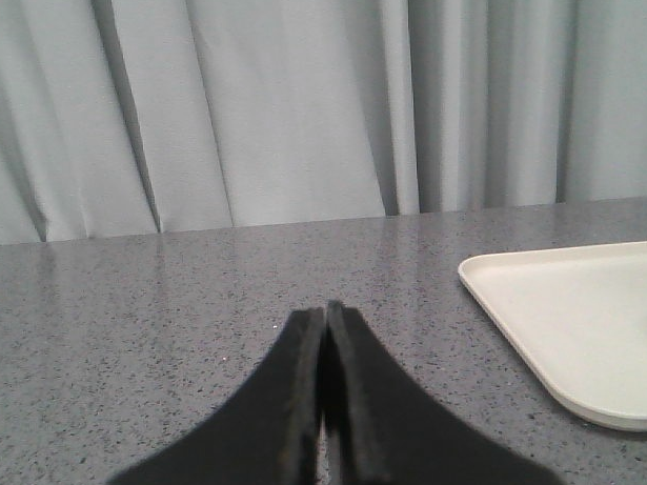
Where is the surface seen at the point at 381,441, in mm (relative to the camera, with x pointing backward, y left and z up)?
(-68, -7, -25)

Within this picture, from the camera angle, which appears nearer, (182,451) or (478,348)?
(182,451)

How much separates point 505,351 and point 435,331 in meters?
0.048

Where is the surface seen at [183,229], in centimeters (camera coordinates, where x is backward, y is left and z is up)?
(-63.2, 17.1, 1.6)

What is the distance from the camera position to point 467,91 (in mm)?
612

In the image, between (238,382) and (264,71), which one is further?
(264,71)

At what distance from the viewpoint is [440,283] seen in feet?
1.412

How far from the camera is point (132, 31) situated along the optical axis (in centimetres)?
55.2

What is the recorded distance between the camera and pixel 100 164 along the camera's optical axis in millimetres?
598

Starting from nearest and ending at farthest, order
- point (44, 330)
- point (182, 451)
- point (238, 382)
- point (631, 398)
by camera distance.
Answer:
1. point (182, 451)
2. point (631, 398)
3. point (238, 382)
4. point (44, 330)

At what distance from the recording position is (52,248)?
59.9 centimetres

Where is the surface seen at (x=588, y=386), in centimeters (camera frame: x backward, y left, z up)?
(-28.2, -14.2, -7.7)

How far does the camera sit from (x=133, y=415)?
29.1cm

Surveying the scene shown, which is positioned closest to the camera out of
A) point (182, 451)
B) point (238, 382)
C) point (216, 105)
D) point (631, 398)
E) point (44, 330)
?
point (182, 451)

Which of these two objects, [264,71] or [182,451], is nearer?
[182,451]

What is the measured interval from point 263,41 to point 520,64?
0.305m

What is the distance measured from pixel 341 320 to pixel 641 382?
243mm

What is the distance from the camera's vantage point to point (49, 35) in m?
0.551

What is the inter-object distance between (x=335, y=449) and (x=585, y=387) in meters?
0.234

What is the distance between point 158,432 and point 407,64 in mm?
481

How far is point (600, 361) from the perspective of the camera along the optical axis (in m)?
0.303

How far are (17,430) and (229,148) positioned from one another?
0.399 meters

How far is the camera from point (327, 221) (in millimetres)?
632
